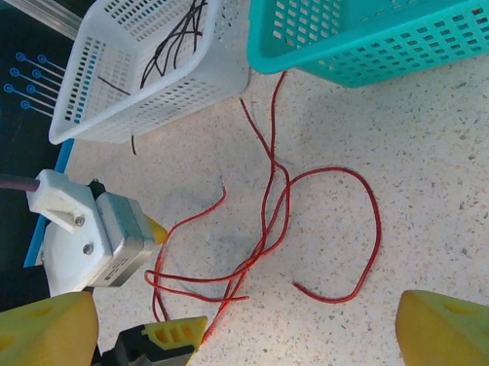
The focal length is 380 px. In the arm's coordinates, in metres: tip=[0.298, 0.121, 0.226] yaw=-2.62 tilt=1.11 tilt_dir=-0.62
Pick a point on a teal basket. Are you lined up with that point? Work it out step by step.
Teal basket: pixel (319, 19)
Going straight down, the gripper lands at: (466, 344)
Gap right in the image ≈ -0.042 m
Gap up in the image ≈ 0.282 m
Image right, in the arm's axes = (cos(yaw), sin(yaw)) = (cos(-2.62), sin(-2.62)) = (-0.867, -0.498)
Image up, in the arm's axes = (-sin(yaw), cos(yaw)) = (0.498, -0.867)
Move = gap right × image right + gap up × image up = -0.042 × (-0.867, -0.498) + 0.282 × (0.498, -0.867) = (0.177, -0.224) m
Target = tip + move = (0.298, 0.121) + (0.177, -0.224) = (0.475, -0.103) m
Distance to move = √(0.177² + (-0.224)²) = 0.285 m
Lined up (within 0.02 m)? 0.285 ≥ 0.02, so no
